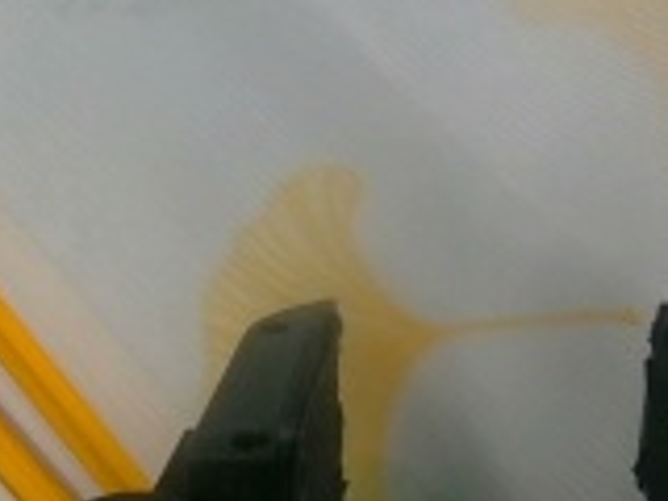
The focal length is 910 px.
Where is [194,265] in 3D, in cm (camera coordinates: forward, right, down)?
(14.4, -2.1, 0.3)

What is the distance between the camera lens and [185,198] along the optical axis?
148mm

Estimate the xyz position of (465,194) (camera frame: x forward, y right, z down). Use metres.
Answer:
(0.148, 0.022, -0.009)

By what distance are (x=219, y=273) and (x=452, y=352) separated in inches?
1.51

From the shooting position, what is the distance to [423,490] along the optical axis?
0.129 metres

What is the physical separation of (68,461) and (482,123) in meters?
0.084

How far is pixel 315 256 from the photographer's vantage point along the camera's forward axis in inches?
5.68

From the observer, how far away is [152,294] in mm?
142

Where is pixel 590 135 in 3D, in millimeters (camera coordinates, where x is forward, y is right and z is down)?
(152, 43, -19)

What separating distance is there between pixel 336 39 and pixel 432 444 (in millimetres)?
71

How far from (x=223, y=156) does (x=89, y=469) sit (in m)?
0.054

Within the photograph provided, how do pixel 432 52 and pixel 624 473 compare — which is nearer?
pixel 624 473

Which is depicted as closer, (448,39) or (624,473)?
(624,473)

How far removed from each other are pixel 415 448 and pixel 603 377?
3.1 centimetres

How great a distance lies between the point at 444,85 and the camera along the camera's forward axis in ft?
0.510

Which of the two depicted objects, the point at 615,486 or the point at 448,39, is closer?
the point at 615,486

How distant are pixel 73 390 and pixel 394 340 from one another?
0.048 metres

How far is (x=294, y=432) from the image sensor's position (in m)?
0.076

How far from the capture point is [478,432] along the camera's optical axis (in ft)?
0.433

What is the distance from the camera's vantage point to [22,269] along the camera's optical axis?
14.4 cm

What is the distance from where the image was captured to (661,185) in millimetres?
148
